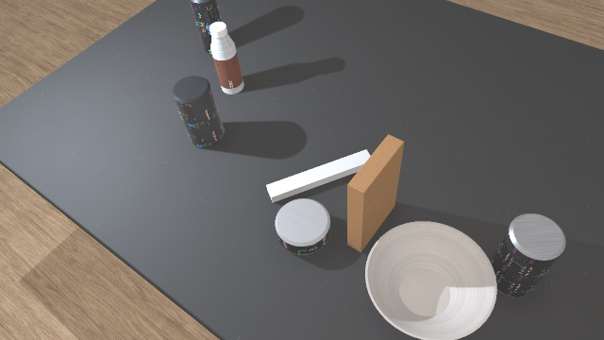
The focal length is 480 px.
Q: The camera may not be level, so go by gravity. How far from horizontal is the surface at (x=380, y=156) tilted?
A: 0°.
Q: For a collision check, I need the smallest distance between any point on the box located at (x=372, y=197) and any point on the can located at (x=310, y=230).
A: 2.9 centimeters.
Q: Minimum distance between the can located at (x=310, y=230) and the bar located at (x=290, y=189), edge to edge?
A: 3.0 centimeters.
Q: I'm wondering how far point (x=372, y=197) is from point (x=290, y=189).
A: 18.7 centimeters.
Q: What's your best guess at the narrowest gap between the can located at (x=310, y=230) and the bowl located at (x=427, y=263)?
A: 7.8 centimeters.
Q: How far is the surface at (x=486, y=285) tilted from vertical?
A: 39°.
